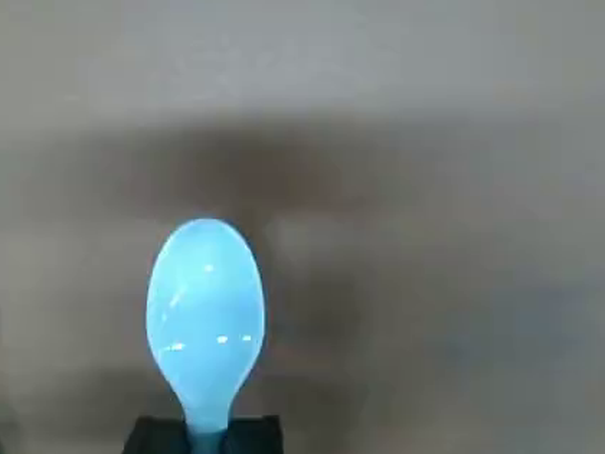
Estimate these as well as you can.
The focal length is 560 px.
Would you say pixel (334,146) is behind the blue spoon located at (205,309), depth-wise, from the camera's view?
Yes
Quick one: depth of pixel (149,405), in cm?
19 cm
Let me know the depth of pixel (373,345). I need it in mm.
192 mm
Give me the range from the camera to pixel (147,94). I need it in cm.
17 cm
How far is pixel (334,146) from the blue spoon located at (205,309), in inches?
3 in
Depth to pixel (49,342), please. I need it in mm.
186 mm
